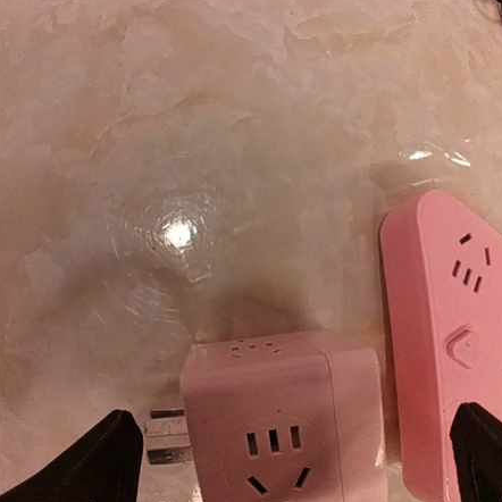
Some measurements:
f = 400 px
Prompt: How much lateral travel brings the tool tip in line with the small pink adapter located at (284, 408) in inches?
Response: Left 0.1 in.

Prompt: What's the camera depth reading for the small pink adapter located at (284, 408) in inches?
Response: About 4.2 in.

